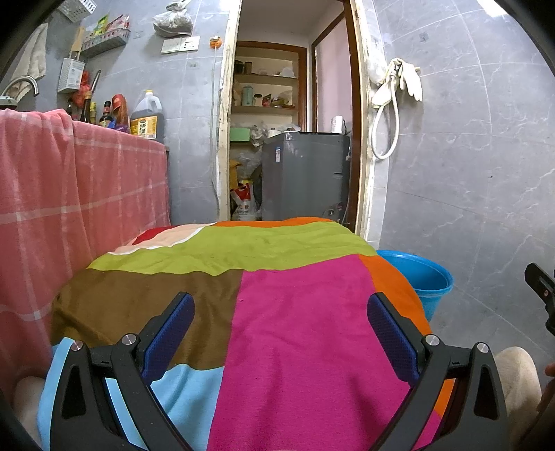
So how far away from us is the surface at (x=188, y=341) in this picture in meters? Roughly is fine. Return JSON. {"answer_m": 0.16}
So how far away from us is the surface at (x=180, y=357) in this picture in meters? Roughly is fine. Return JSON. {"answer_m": 0.14}
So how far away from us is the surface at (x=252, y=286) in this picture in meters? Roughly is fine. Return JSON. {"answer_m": 0.25}
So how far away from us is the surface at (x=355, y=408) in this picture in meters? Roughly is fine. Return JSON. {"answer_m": 0.10}
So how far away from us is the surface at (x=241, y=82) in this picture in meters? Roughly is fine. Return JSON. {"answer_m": 1.81}
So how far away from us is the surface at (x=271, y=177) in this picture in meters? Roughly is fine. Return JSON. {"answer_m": 1.46}
